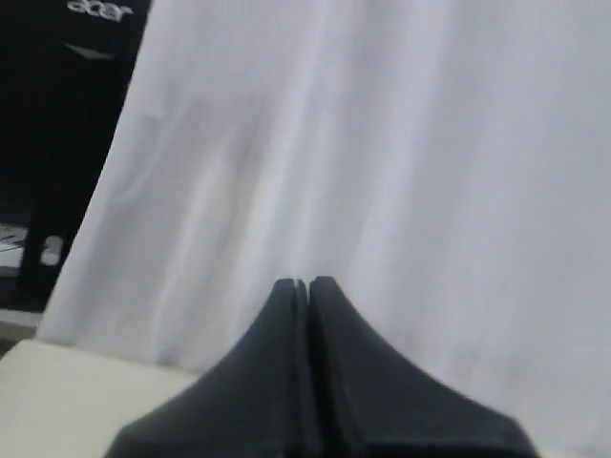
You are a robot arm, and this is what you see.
**Question:** The spot at (310, 231) is how far from the spot at (345, 89) in inches? Return JSON.
**Answer:** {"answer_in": 8.4}

**Question:** Estimate depth: the spot at (595, 300). Answer in inches. Return JSON.
**Answer:** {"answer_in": 30.0}

**Question:** From where this photo was taken, how far away is the spot at (345, 89) in inches? Return JSON.
**Answer:** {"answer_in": 26.6}

**Question:** So is the spot at (108, 324) further from the camera than 40 inches, would you say? Return JSON.
**Answer:** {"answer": false}

**Question:** What's the depth to the spot at (332, 265) in inches? Return JSON.
**Answer:** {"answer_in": 27.7}

**Question:** How much distance separates the camera from the spot at (355, 88) in inches? Return JSON.
**Answer:** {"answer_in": 26.7}

